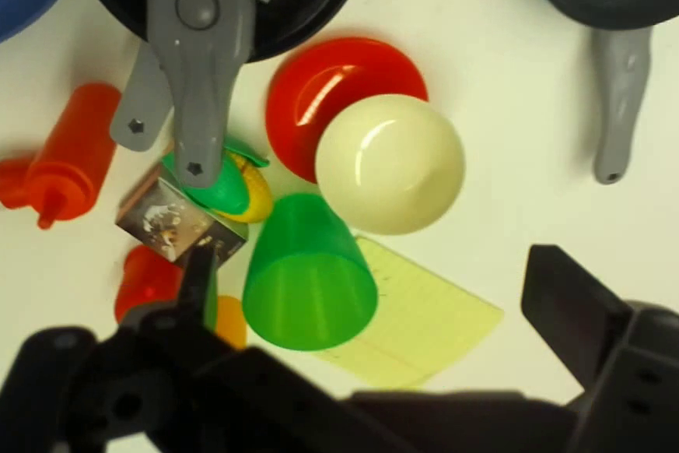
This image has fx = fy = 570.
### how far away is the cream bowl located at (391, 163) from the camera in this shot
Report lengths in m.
0.335 m from the camera.

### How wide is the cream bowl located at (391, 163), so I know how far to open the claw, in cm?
About 8.1 cm.

